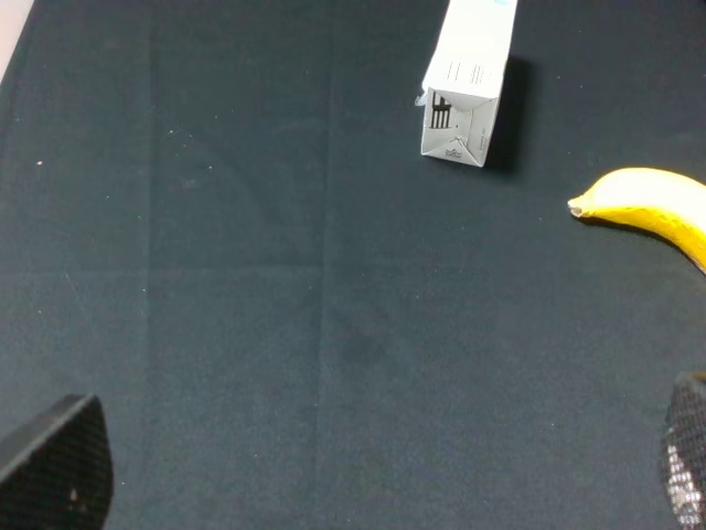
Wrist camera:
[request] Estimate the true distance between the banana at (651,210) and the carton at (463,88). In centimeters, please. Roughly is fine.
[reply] 13
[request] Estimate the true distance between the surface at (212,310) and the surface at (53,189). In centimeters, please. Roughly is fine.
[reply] 14
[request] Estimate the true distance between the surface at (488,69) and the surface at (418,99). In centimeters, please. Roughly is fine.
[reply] 8
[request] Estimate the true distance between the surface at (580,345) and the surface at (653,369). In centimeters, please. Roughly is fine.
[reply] 4
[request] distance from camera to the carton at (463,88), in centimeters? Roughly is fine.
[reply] 39
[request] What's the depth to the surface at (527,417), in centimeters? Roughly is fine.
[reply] 35
